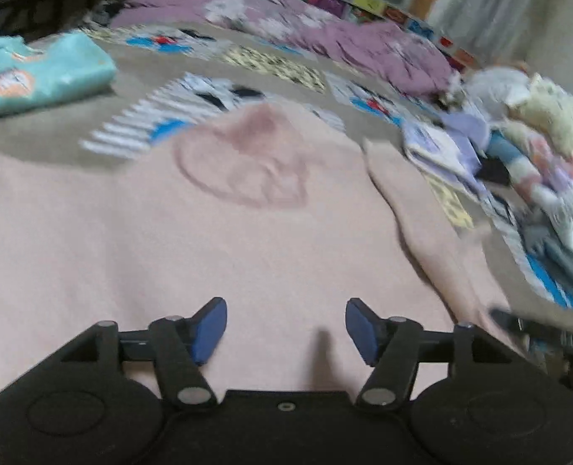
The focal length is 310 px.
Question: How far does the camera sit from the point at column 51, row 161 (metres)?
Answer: The camera is 0.22 metres from the point at column 51, row 161.

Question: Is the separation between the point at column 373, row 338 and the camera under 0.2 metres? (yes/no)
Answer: Yes

